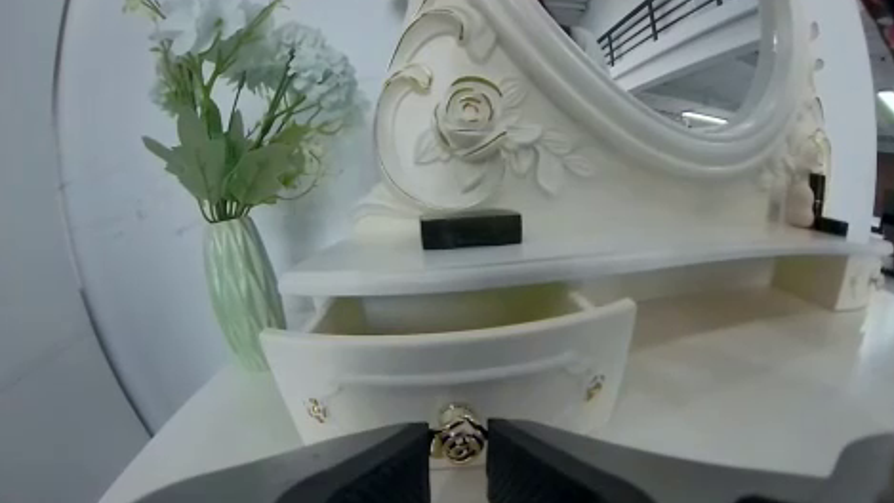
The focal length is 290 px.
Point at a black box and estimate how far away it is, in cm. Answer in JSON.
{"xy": [469, 233], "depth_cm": 17.0}
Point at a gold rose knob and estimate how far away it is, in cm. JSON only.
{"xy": [454, 439], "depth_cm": 10.2}
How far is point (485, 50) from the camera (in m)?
0.21
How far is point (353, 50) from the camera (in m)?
0.22
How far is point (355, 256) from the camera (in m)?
0.18
